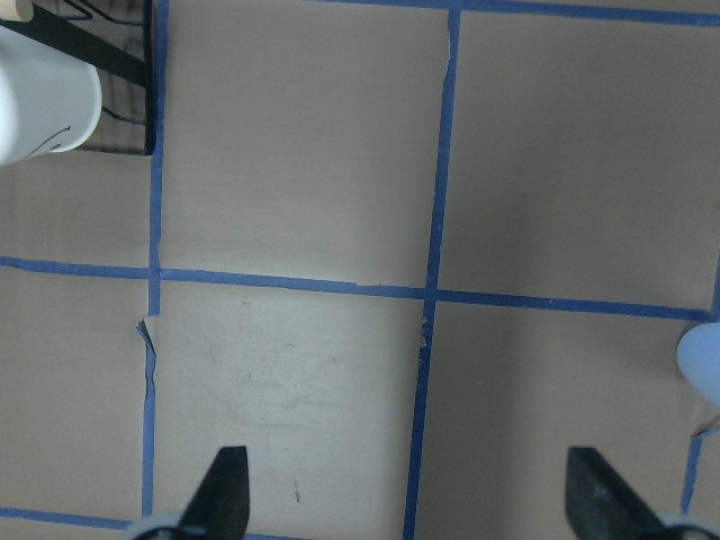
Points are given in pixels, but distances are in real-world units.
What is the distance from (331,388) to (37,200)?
304 millimetres

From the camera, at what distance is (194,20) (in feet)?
1.41

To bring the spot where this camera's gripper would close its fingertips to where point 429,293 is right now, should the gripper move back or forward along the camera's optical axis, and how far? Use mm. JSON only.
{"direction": "forward", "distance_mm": 288}

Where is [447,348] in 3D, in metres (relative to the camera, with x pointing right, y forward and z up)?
(0.073, 0.452, -0.066)

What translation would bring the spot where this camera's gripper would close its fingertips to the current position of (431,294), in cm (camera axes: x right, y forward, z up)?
(4.6, 28.8, 3.8)

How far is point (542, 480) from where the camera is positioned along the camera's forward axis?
0.46 meters

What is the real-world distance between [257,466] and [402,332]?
18.0 centimetres

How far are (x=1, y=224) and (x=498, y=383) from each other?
1.499 feet

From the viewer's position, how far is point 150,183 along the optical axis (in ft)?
1.47

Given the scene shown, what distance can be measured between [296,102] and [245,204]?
9.5 centimetres

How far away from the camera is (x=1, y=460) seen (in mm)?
481

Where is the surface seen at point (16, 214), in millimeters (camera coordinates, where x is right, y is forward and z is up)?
(-303, 455, 51)

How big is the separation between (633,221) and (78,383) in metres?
0.50

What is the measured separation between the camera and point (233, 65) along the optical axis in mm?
434

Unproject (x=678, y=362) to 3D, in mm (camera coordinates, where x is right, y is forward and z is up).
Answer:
(266, 439, -77)

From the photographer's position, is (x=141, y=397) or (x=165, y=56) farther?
(x=141, y=397)

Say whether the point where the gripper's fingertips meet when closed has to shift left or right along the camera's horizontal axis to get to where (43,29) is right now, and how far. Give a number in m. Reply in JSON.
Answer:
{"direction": "left", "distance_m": 0.190}

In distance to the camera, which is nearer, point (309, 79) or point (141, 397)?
point (309, 79)

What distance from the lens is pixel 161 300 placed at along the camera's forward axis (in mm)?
458

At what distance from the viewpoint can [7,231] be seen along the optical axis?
1.499 feet

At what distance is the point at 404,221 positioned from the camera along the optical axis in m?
0.44

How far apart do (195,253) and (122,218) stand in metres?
0.07

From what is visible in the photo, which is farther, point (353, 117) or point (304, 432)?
point (304, 432)

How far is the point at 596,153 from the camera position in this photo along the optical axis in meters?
0.43

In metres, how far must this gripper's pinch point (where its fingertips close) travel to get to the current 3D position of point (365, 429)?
0.31
